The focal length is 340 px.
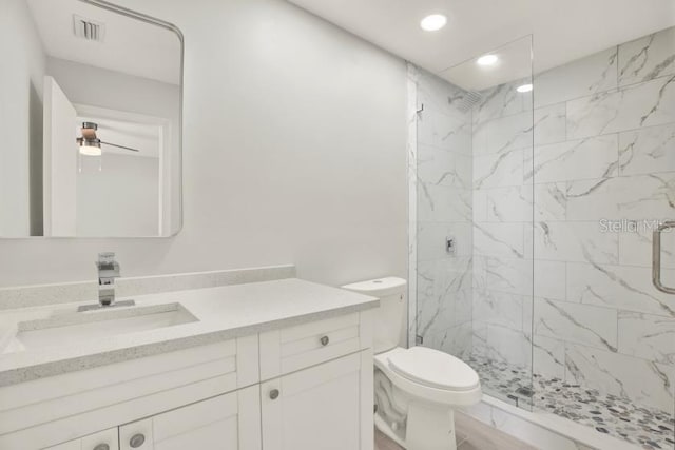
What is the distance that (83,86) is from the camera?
4.07 feet

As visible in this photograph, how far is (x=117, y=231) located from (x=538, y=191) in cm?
273

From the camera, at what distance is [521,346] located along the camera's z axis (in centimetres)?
251

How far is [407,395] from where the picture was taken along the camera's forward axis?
5.77 ft

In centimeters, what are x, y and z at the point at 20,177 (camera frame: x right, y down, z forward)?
(-105, -16, 112)

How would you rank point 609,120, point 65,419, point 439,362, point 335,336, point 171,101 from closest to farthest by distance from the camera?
point 65,419 → point 335,336 → point 171,101 → point 439,362 → point 609,120

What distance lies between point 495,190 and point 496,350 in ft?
4.10

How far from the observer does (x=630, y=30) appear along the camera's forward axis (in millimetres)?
2070

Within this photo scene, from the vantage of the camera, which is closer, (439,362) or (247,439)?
(247,439)

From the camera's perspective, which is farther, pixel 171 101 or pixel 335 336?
pixel 171 101

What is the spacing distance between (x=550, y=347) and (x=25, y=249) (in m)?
3.10

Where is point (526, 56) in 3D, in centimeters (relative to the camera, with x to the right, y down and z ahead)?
(116, -104, 209)

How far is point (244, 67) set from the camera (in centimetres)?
160

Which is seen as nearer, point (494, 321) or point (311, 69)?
point (311, 69)

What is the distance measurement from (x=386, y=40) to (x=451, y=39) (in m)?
0.41

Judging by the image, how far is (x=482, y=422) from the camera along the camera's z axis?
6.49ft

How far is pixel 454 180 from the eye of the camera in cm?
265

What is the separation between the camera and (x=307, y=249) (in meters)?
1.84

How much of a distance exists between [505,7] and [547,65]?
3.17ft

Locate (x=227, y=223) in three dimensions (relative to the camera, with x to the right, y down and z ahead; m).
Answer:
(-0.50, 0.00, 1.56)

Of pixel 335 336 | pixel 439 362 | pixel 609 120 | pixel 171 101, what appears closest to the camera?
pixel 335 336

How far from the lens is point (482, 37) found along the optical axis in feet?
6.98

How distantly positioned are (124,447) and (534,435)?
196cm
